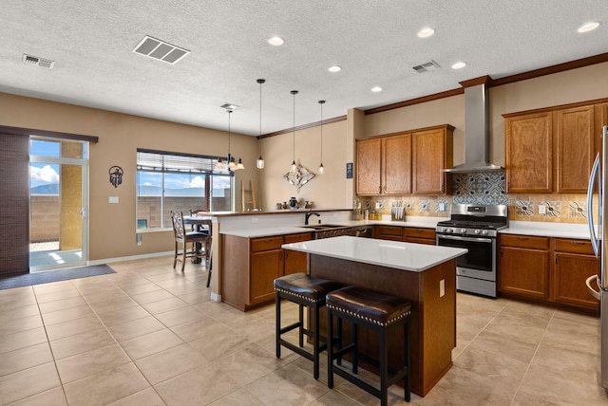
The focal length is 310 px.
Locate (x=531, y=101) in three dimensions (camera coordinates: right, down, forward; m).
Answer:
(3.13, -1.39, 4.30)

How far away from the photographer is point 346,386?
2189 millimetres

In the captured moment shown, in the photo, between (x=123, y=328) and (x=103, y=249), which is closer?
(x=123, y=328)

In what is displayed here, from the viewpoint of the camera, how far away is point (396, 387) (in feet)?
7.08

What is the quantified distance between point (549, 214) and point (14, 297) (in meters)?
7.18

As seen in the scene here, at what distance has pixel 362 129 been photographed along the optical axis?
621 cm

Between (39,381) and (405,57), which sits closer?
(39,381)

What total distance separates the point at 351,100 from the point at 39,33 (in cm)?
427

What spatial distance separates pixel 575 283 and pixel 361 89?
12.4ft

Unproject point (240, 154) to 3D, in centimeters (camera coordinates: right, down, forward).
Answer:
(-168, -130, 832)

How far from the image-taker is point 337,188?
6727mm

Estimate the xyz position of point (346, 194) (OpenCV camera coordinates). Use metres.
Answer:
(0.86, -0.16, 6.33)

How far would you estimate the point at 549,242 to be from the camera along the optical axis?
3.68m

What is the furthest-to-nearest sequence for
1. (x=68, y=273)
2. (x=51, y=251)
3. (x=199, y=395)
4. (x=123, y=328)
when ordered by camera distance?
(x=51, y=251) → (x=68, y=273) → (x=123, y=328) → (x=199, y=395)

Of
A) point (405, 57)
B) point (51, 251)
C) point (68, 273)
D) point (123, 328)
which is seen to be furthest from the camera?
point (51, 251)

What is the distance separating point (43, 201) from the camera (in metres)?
6.20

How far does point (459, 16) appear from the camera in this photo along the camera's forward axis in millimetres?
2977

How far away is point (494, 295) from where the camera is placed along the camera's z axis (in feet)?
13.2

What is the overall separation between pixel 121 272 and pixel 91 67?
329 centimetres

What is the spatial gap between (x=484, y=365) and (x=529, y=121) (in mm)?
3210

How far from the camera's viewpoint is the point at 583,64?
389 cm

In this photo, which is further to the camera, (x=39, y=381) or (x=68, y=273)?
(x=68, y=273)

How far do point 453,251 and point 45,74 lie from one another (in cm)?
559
